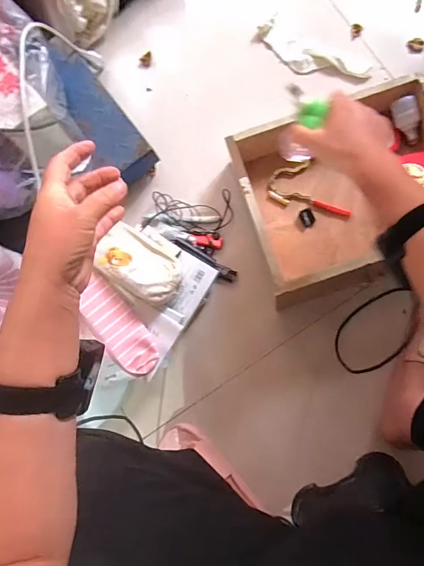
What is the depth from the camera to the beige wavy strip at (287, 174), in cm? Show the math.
Edge pixels: (286, 166), (286, 206)
True span parallel to the image plane ≈ 7.7 cm
Span in the image = 206 − 166 = 40 px
Focal length ≈ 370 px
Distance = focal length × true span / span in the image = 370 × 7.7 / 40 = 71.2 cm
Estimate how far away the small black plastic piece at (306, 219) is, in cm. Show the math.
Edge pixels: (302, 209), (311, 227)
True span parallel to the image plane ≈ 3.7 cm
Span in the image = √((311 − 302)² + (227 − 209)²) = 20 px
Distance = focal length × true span / span in the image = 370 × 3.7 / 20 = 68.5 cm
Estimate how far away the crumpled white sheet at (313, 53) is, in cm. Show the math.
Edge pixels: (256, 28), (369, 78)
True span parallel to the image plane ≈ 24.6 cm
Span in the image = √((369 − 256)² + (78 − 28)²) = 124 px
Distance = focal length × true span / span in the image = 370 × 24.6 / 124 = 73.4 cm
